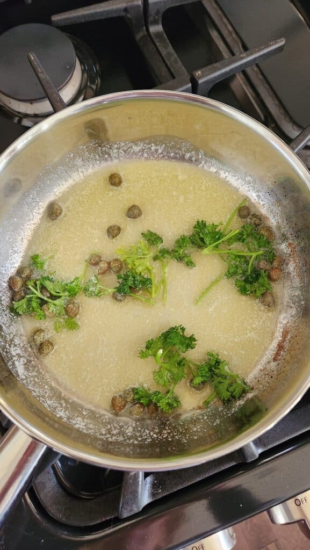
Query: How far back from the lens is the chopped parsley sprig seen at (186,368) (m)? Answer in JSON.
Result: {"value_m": 0.549}
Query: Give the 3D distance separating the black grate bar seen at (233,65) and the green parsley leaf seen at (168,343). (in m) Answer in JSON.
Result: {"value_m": 0.238}
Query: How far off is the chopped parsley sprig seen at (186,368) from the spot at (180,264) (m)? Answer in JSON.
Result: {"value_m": 0.095}
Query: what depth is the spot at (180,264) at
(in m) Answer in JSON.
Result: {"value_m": 0.572}
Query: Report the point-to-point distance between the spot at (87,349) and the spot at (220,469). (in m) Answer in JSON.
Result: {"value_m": 0.155}
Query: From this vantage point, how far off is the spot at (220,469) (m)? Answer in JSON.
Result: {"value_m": 0.490}
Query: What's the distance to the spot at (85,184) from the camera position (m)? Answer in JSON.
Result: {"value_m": 0.589}
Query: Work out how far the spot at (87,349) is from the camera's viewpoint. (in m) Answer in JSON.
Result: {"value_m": 0.555}
